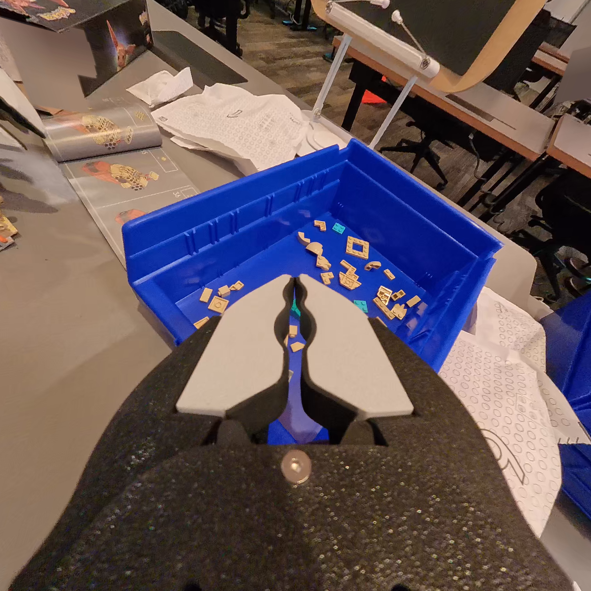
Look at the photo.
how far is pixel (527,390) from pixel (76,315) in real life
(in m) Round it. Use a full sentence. Pixel (527,390) lies at a distance from pixel (76,315) of about 0.41 meters.
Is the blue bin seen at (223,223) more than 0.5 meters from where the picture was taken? Nope
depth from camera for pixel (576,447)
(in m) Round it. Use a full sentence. In this image, the depth of pixel (576,447) is roughly 0.25 meters.
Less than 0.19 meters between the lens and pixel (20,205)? Nope
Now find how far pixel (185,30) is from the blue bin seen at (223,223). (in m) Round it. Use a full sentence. Pixel (185,30) lies at a distance from the blue bin seen at (223,223) of about 0.74 meters.
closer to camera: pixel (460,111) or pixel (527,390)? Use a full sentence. Between pixel (460,111) and pixel (527,390), the one closer to the camera is pixel (527,390).
